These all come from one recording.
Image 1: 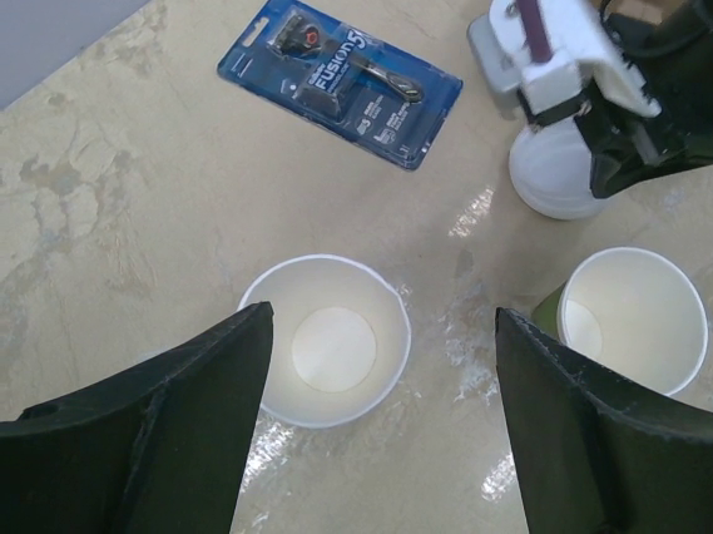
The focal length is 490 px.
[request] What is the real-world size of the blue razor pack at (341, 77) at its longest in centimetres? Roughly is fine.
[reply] Roughly 20 cm
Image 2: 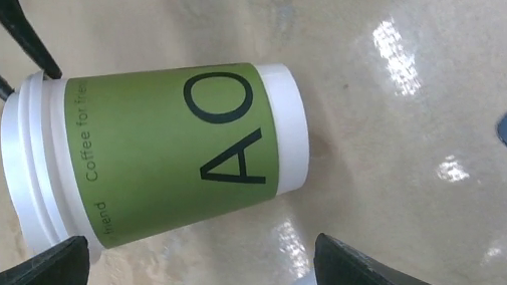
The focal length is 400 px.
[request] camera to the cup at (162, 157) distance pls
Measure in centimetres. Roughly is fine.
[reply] Roughly 15 cm
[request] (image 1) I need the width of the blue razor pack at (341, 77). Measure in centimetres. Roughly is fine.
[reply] Roughly 9 cm
